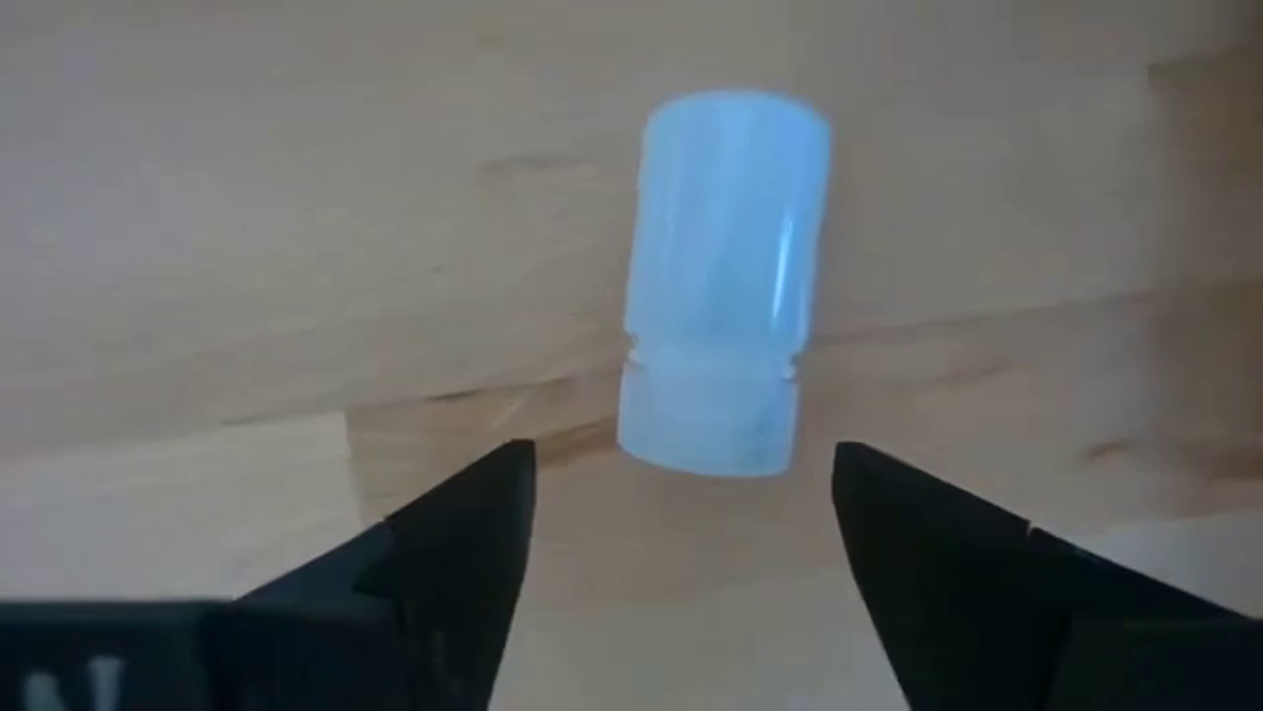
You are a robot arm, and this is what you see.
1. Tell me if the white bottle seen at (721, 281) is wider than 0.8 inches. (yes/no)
yes
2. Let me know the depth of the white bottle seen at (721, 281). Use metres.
0.11 metres
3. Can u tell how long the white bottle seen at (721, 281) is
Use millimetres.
65 millimetres
